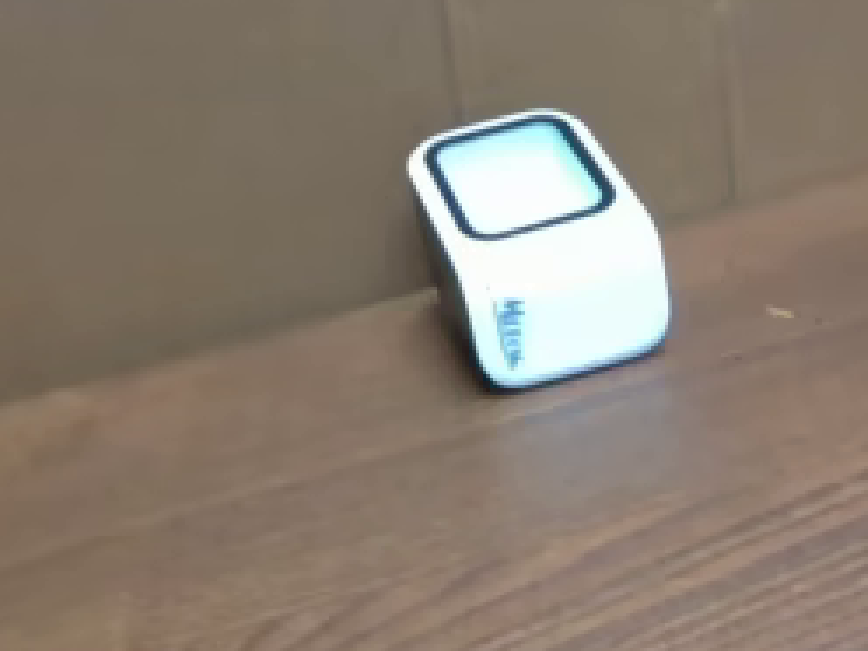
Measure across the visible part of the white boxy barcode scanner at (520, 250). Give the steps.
Actual size ≈ 9.2 cm
Edges: (442, 271), (649, 217)
Apparent size = √((649 − 442)² + (271 − 217)²) = 214 px
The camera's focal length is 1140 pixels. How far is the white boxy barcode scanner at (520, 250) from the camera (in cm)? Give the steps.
Distance from the camera = focal length × actual size / apparent size = 1140 × 9.2 / 214 = 49.0 cm
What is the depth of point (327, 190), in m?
0.601
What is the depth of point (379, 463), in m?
0.484
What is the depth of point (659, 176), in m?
0.626
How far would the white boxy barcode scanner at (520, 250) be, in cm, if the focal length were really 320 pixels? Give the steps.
Distance from the camera = focal length × actual size / apparent size = 320 × 9.2 / 214 = 13.8 cm
